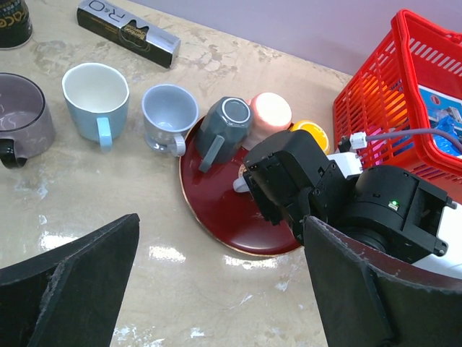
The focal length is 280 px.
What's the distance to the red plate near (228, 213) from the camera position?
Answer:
About 49.3 cm
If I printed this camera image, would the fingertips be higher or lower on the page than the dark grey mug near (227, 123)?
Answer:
Lower
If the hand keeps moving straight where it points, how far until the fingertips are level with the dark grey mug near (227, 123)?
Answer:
About 26.4 cm
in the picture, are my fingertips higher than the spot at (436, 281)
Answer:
Yes
